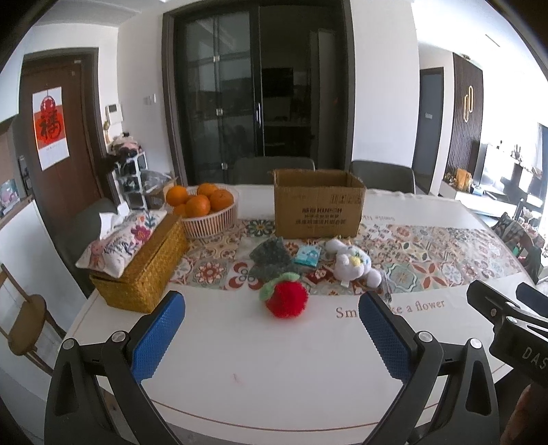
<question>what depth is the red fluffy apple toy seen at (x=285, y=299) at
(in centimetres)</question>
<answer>I'd say 34.7 centimetres.</answer>
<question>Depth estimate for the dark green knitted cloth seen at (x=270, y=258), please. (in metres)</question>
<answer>Around 0.472 metres.</answer>
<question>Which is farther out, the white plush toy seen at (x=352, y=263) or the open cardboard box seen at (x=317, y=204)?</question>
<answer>I'd go with the open cardboard box.</answer>
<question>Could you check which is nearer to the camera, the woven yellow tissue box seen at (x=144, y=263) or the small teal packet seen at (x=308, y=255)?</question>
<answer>The woven yellow tissue box is in front.</answer>
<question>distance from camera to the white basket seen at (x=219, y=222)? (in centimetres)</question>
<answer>57.9 centimetres.</answer>
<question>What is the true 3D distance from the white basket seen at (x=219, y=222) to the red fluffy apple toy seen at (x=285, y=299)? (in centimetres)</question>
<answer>It comes to 32.2 centimetres.</answer>
